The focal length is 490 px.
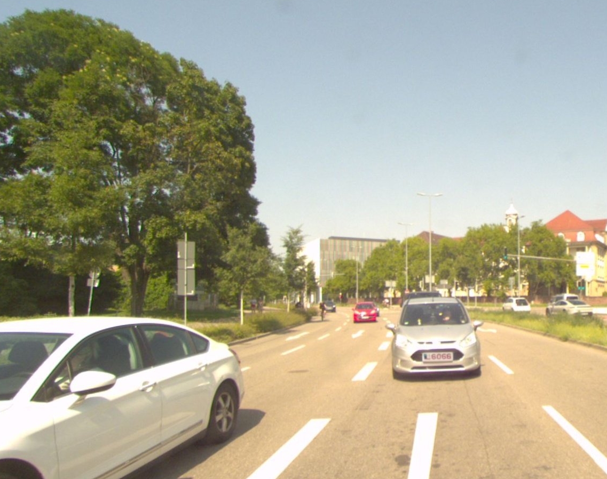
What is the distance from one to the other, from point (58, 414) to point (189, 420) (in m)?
1.56

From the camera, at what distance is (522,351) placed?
12.9 m

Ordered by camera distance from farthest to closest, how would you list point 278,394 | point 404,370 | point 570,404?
point 278,394, point 404,370, point 570,404

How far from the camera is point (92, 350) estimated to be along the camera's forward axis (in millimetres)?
4458

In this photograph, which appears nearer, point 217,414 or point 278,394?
point 217,414

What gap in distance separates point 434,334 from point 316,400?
256 centimetres

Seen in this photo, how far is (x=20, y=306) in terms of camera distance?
1490 inches

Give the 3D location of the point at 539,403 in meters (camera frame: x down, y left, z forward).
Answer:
(2.44, -3.50, 6.47)

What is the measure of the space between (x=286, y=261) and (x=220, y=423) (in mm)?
29661

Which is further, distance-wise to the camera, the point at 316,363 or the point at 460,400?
the point at 316,363

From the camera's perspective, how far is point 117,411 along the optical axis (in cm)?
418

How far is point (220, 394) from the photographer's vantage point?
557 centimetres

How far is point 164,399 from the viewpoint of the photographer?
15.6ft

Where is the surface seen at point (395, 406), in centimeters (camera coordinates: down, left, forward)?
(257, -141, 726)

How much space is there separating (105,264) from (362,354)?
6.98 m

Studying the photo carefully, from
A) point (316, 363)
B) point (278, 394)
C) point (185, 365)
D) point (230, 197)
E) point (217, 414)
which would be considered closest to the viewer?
point (185, 365)

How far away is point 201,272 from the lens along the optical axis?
3942 centimetres

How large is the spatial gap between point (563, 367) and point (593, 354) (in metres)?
2.56

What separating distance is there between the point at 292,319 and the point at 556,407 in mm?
26330

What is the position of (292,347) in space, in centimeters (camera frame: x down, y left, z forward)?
(402, 27, 1859)

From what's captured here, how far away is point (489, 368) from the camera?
10156 millimetres

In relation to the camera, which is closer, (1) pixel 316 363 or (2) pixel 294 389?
(2) pixel 294 389

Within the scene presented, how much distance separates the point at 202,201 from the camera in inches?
1426
